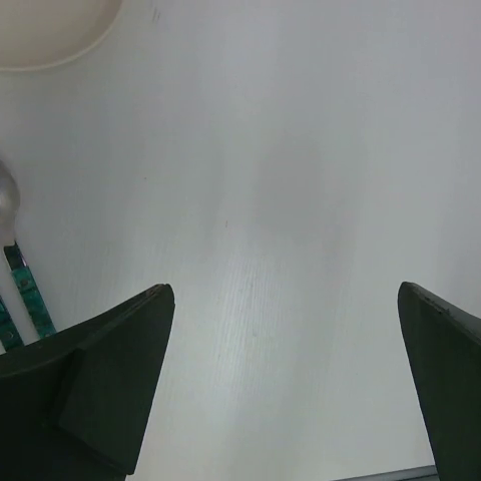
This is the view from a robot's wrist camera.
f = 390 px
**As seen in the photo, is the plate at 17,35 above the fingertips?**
Yes

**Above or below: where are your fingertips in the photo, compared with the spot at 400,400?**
Above

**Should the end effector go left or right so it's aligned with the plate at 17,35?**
Left

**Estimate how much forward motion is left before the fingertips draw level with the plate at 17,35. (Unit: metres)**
0.232 m

